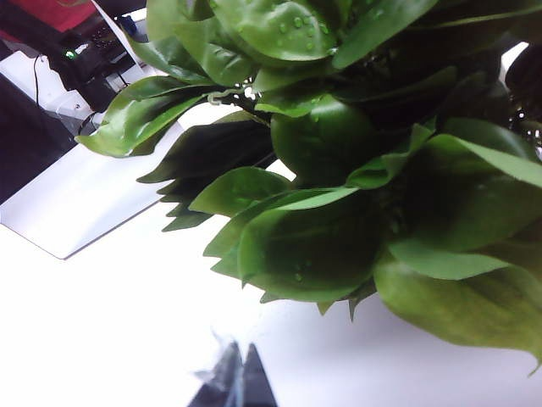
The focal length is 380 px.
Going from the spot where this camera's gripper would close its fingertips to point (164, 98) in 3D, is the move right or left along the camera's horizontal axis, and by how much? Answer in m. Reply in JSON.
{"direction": "left", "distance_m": 0.049}

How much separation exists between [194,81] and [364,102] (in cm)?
9.3

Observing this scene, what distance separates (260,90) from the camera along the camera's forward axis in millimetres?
166

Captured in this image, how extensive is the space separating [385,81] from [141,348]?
1.100 feet

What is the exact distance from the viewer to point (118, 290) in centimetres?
40.5

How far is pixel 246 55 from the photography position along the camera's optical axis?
177 millimetres

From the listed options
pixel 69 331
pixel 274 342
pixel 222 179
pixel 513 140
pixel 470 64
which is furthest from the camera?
pixel 69 331

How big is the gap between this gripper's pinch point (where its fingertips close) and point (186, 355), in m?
0.292

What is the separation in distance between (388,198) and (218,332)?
0.258 metres

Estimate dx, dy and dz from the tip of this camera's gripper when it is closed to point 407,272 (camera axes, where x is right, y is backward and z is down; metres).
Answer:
(0.059, -0.052, -0.012)

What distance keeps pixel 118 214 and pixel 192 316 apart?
16.1 cm

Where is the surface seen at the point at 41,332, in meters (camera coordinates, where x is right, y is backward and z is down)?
(-0.248, -0.405, 0.135)

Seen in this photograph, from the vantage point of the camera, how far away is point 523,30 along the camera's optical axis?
0.142m

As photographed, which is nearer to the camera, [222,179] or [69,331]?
[222,179]

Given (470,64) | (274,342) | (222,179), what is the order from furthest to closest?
1. (274,342)
2. (222,179)
3. (470,64)

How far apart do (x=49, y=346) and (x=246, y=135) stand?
1.086 ft

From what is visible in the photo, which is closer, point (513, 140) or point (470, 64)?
point (513, 140)

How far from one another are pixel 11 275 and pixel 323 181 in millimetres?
442

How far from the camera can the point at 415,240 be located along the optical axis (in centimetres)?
14.5

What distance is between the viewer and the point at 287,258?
0.509 ft

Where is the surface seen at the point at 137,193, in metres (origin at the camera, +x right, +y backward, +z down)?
(-0.166, -0.456, -0.013)

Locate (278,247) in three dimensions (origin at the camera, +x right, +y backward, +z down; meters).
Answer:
(0.000, -0.153, 0.017)

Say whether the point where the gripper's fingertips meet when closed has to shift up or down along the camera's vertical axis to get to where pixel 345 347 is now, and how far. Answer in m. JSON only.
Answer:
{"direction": "down", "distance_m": 0.084}

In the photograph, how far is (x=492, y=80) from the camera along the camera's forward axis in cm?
13.9

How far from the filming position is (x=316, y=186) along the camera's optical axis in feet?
0.559

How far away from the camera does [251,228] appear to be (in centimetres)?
14.5

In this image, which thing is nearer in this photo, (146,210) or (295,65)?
(295,65)
